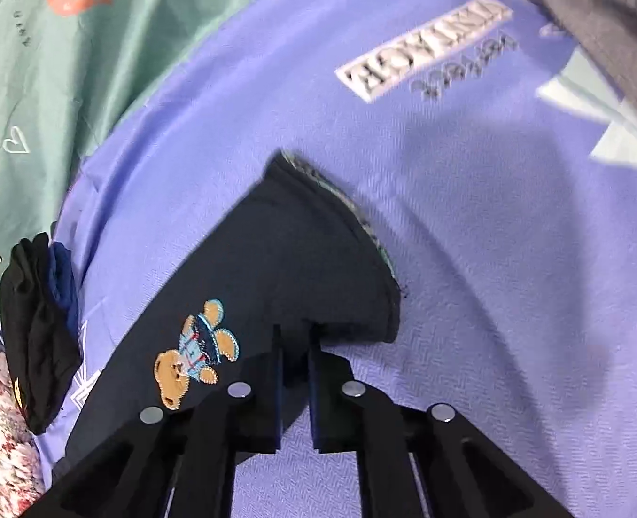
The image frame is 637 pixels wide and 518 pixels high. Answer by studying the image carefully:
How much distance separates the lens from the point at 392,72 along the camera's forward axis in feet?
0.513

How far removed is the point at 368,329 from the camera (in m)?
0.122

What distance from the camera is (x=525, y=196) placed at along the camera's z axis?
111mm

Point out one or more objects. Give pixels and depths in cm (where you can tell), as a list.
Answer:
- green sheet [19,95]
- pant leg [301,244]: 14.6 cm

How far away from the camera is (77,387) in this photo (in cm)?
22.6

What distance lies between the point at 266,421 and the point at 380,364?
65mm

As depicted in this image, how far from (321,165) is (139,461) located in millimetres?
158

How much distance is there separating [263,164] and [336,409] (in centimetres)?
14.9

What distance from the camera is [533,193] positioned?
0.359ft

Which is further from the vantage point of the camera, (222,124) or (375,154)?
(222,124)

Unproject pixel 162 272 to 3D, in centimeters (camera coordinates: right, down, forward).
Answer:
(-11.4, 1.0, 19.1)

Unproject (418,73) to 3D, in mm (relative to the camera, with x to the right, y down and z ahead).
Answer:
(67, -119, 150)

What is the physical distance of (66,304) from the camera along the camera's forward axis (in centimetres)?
24.2

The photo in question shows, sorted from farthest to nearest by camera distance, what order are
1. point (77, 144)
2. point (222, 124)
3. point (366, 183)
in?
point (77, 144), point (222, 124), point (366, 183)

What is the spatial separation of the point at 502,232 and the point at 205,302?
0.163 meters

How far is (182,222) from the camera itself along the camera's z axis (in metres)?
0.192

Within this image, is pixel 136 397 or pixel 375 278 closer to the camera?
pixel 375 278

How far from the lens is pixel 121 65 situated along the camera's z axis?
0.775ft
